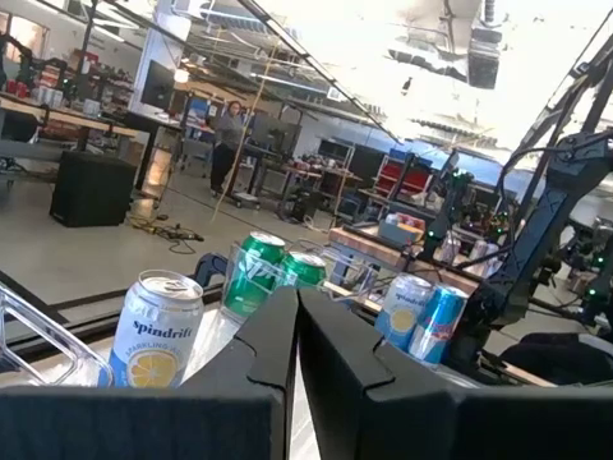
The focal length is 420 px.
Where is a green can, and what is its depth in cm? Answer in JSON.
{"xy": [257, 261], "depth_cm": 58.6}
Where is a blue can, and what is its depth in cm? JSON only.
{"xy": [436, 326], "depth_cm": 63.1}
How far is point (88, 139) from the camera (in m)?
3.69
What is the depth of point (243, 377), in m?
0.06
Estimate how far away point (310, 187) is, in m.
5.00
